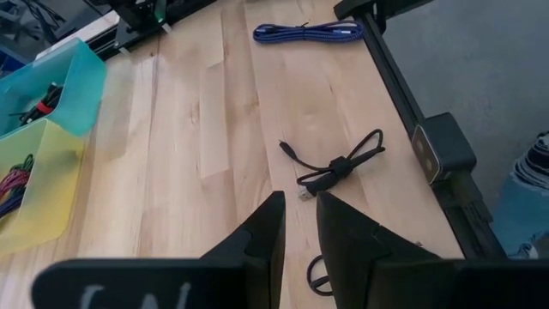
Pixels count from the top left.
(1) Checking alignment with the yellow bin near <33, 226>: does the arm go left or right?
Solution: Left.
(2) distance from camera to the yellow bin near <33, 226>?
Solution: 36.8 cm.
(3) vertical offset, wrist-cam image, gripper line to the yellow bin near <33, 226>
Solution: 15.7 cm down.
